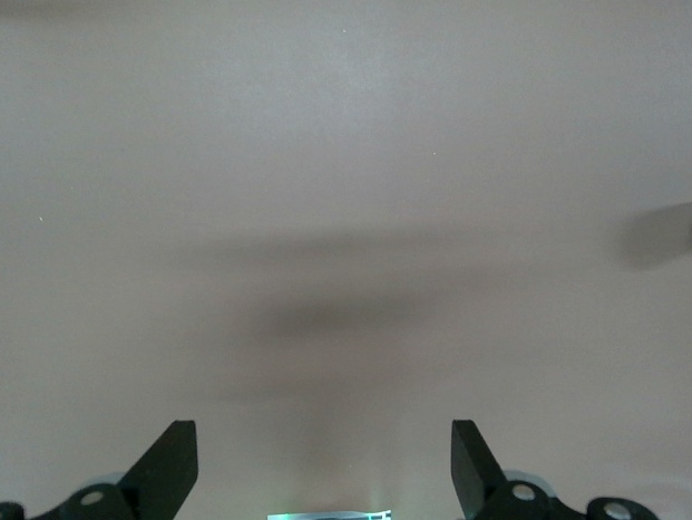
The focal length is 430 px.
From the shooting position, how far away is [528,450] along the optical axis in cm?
64.7

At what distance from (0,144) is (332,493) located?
2.128ft

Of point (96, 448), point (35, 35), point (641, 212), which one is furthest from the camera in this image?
point (96, 448)

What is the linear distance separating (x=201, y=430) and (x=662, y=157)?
72.4cm

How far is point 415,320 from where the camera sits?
589mm

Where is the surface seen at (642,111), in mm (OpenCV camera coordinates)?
(365, -183, 525)

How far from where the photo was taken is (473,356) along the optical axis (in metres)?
0.604

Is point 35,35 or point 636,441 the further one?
point 636,441

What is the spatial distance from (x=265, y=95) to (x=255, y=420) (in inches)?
17.37

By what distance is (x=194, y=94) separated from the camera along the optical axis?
509 mm

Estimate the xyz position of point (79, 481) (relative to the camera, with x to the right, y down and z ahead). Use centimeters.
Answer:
(-39.9, 33.1, 64.2)

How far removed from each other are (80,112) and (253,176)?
21.3 centimetres

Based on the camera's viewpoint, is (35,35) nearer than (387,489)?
Yes

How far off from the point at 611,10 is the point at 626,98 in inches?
4.00

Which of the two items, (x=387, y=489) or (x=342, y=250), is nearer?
(x=342, y=250)

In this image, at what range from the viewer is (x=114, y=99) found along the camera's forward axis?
20.04 inches

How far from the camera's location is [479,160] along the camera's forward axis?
536 mm

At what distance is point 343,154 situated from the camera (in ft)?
1.742

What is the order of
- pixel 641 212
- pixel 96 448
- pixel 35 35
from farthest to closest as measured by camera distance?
pixel 96 448, pixel 641 212, pixel 35 35

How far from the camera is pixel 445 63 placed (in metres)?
0.506

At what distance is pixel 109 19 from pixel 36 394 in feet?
1.646

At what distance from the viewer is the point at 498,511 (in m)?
0.096

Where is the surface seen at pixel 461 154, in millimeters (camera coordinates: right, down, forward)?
(143, -130, 533)
